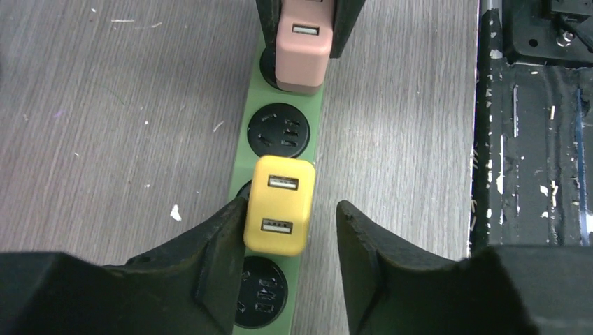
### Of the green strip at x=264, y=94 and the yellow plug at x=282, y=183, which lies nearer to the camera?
the yellow plug

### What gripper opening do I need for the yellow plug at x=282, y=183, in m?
0.026 meters

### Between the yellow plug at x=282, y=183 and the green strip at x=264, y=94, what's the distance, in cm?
7.5 centimeters

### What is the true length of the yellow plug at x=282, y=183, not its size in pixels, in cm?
4.0 centimeters

